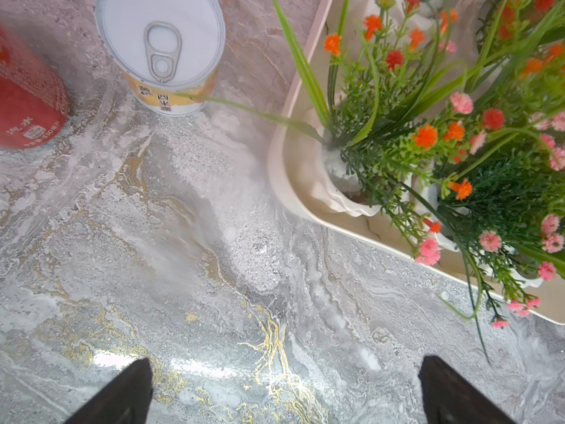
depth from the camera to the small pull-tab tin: 17.4 centimetres
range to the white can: 17.2 centimetres
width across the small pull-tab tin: 1.9 centimetres
